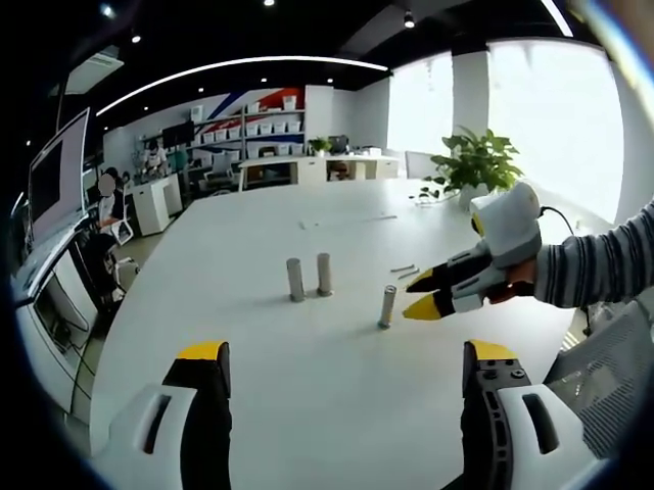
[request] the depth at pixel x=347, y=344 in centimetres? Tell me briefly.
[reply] Somewhere near 24.5 centimeters.
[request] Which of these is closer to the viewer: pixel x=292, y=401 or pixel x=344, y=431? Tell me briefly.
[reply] pixel x=344, y=431
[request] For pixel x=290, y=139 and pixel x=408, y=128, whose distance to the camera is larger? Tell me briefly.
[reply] It's pixel x=290, y=139.
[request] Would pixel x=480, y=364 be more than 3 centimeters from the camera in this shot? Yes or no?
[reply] yes
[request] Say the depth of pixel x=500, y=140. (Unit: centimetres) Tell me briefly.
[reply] I'd estimate 58.2 centimeters.
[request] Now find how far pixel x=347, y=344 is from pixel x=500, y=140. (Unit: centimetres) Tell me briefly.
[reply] approx 87.3 centimeters
